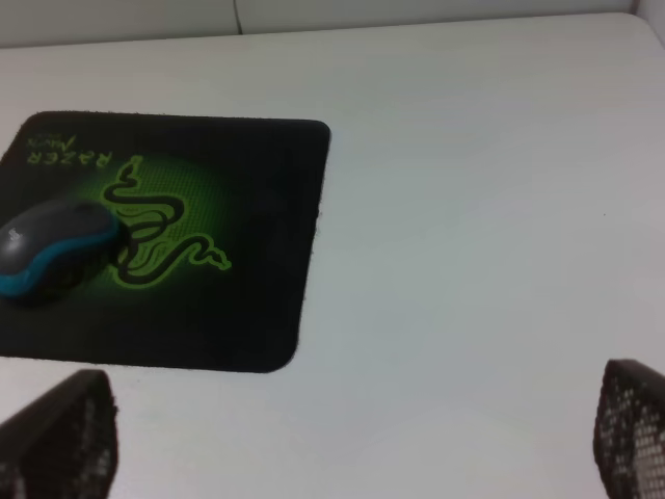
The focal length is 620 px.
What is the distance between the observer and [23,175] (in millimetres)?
495

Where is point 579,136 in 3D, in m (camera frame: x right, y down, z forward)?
(0.196, -0.092, 0.496)

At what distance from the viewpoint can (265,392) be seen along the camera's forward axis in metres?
0.37

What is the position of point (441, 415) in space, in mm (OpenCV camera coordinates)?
(62, 91, 352)

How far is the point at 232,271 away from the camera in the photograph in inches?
16.72

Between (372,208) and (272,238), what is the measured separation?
7.7cm

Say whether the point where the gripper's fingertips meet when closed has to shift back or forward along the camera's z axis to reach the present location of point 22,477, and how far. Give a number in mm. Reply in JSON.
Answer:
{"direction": "back", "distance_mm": 30}

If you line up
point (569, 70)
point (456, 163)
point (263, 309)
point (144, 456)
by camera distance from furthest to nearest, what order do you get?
point (569, 70)
point (456, 163)
point (263, 309)
point (144, 456)

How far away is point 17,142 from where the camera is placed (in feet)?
1.71

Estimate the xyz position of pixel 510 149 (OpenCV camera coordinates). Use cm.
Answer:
(14.1, -8.1, 49.1)

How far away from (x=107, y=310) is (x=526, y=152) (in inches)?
12.91

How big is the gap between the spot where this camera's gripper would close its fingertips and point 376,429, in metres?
0.24

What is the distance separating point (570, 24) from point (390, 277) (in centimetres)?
34.8

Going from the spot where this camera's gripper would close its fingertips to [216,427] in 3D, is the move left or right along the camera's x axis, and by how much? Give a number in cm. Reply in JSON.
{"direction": "left", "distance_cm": 6.9}

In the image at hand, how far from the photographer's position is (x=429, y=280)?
41.2cm

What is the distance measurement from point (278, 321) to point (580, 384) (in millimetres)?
182

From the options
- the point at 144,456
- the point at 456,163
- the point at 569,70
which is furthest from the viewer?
the point at 569,70

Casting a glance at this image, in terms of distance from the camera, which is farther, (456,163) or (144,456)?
(456,163)

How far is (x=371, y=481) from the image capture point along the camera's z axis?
0.33 m

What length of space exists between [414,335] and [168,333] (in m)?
0.15

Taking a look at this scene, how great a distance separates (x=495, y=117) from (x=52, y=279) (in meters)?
0.36

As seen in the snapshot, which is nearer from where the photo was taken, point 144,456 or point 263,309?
point 144,456

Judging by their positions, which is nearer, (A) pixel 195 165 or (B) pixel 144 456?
(B) pixel 144 456

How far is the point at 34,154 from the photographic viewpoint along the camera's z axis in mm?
511

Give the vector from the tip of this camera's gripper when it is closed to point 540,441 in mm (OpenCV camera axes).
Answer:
(109, 71, 223)

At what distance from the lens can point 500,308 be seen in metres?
0.40

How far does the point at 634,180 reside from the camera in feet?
1.52
